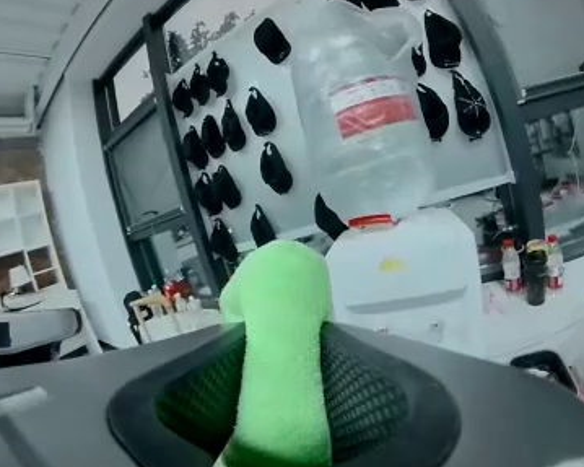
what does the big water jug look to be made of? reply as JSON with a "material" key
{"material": "clear plastic"}

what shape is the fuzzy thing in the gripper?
It's a long upright piece with a wider, rounded top.

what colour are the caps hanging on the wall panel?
black

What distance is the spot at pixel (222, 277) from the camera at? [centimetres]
approximately 154 centimetres

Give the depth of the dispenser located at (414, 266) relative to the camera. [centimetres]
approximately 42 centimetres

